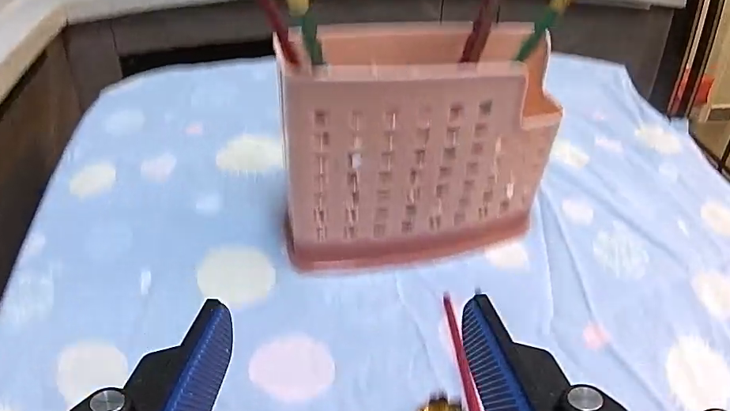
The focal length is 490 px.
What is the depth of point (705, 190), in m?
0.404
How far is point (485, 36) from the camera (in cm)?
29.5
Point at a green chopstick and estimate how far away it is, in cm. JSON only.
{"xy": [560, 1], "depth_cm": 24.0}
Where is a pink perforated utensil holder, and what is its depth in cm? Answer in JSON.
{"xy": [415, 154], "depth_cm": 28.1}
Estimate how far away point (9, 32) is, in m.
0.577
